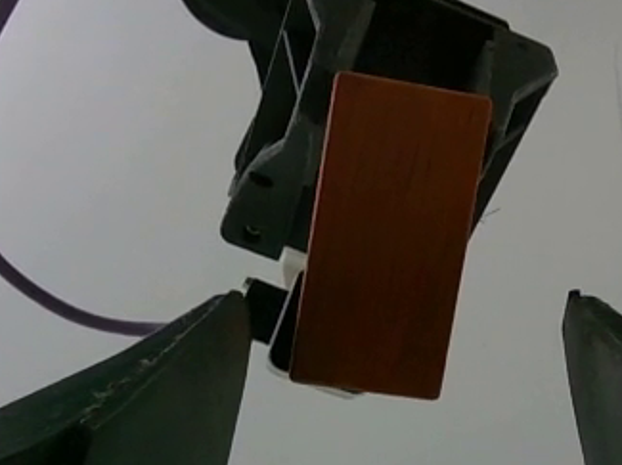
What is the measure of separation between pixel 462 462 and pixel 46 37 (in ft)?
2.61

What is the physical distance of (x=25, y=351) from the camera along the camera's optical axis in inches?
37.04

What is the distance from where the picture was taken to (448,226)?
13.8cm

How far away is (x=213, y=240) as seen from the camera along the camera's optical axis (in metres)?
0.91

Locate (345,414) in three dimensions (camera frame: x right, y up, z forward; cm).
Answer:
(3.9, -19.4, 80.6)

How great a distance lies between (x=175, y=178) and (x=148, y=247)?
90 mm

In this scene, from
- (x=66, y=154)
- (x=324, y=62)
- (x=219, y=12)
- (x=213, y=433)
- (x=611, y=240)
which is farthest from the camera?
(x=66, y=154)

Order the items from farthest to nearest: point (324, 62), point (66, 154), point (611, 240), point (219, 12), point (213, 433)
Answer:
point (66, 154) > point (611, 240) > point (219, 12) > point (324, 62) > point (213, 433)

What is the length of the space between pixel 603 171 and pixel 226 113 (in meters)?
0.47

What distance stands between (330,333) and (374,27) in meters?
0.11

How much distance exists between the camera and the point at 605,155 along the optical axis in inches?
32.84

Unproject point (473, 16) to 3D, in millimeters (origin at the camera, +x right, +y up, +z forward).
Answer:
(48, 64, 215)

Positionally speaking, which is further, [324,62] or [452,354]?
[452,354]

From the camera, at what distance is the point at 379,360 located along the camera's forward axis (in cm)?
14.3

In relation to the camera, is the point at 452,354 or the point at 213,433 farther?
the point at 452,354

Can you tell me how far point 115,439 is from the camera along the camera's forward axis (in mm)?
95

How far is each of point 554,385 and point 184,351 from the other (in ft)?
2.31

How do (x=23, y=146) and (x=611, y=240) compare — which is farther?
(x=23, y=146)

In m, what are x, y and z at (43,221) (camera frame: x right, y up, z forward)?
(-0.327, 0.015, 0.998)

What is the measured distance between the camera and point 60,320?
0.94 m

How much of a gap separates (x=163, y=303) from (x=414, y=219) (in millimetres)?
802

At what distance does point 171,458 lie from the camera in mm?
113

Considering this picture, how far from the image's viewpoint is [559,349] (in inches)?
30.20
